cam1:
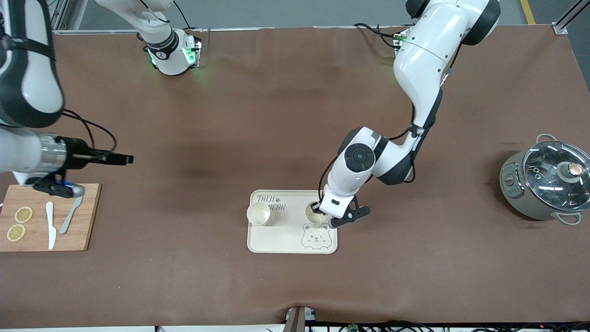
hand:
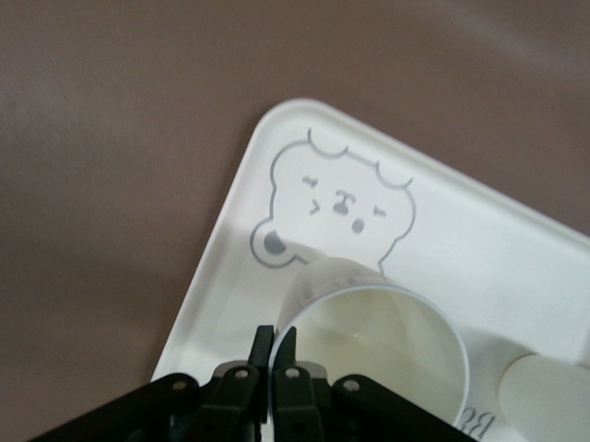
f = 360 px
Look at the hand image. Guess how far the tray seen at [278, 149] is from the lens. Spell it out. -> two hundred eighteen millimetres
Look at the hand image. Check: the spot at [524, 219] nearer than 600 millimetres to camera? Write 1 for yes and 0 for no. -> 1
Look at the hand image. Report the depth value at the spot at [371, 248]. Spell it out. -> two hundred thirty-six millimetres
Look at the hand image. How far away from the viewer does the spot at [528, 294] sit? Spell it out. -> two hundred sixty-four millimetres
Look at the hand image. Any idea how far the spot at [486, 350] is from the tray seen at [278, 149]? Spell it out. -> two hundred ten millimetres
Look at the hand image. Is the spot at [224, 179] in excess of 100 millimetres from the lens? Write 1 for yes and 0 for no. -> 1
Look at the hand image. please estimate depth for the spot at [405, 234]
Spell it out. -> two hundred forty millimetres
